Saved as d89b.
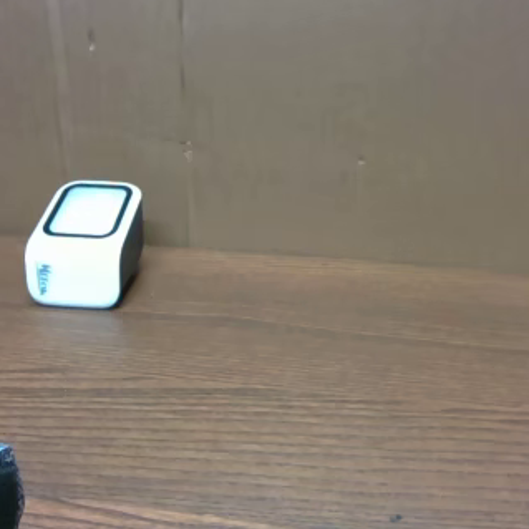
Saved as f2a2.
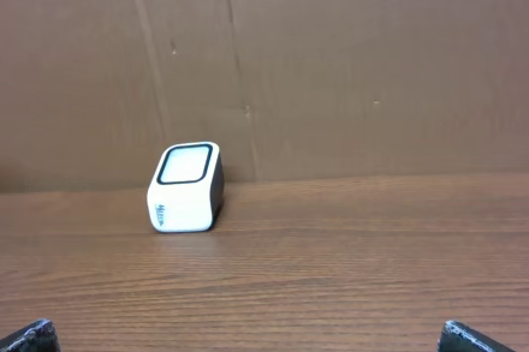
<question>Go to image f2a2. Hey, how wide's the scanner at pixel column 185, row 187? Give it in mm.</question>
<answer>103 millimeters.</answer>
